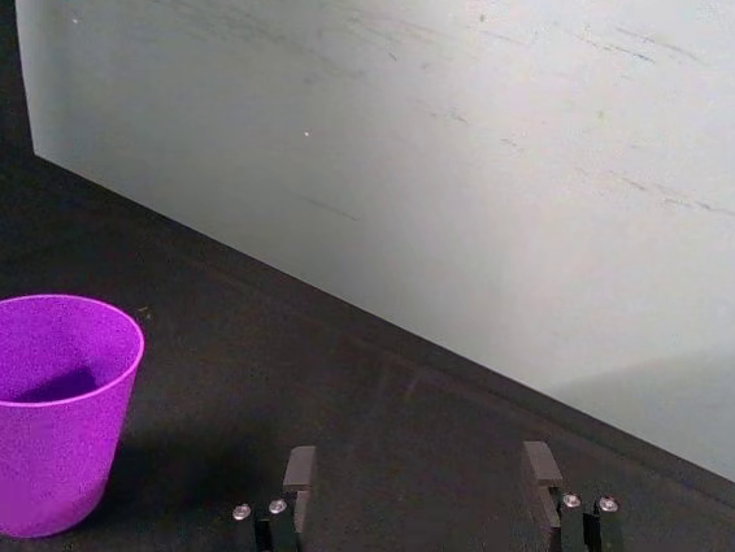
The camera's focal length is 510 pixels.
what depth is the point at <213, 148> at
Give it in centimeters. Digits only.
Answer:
78.3
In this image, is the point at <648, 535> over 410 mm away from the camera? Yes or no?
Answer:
no
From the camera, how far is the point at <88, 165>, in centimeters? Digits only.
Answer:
88.4
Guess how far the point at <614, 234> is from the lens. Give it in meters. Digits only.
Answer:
0.628
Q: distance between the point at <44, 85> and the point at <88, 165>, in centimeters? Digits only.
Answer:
14.2
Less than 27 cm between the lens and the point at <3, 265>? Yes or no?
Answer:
no
